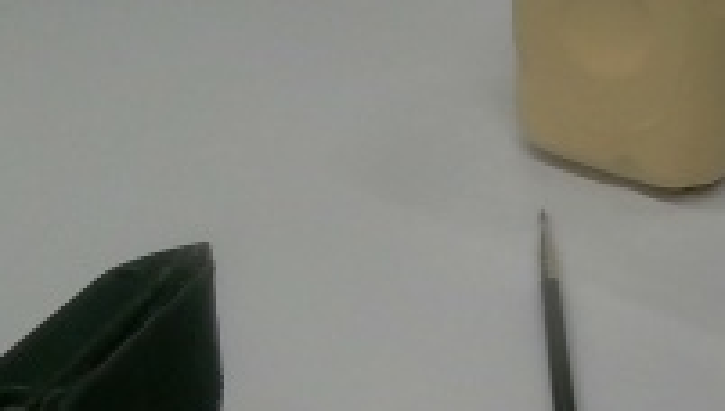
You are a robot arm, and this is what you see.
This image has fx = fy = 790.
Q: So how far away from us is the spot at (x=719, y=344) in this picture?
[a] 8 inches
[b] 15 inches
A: [a] 8 inches
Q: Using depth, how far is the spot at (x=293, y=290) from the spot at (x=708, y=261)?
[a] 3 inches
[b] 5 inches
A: [b] 5 inches
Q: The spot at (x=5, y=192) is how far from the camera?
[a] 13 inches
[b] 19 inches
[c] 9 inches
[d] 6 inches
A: [a] 13 inches
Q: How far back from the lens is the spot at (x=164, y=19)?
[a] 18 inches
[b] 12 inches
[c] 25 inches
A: [a] 18 inches
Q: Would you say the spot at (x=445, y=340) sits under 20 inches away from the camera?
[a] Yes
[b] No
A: [a] Yes
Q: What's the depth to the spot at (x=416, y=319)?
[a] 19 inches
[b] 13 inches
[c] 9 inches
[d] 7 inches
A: [c] 9 inches
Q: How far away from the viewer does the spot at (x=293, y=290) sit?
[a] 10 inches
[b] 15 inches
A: [a] 10 inches
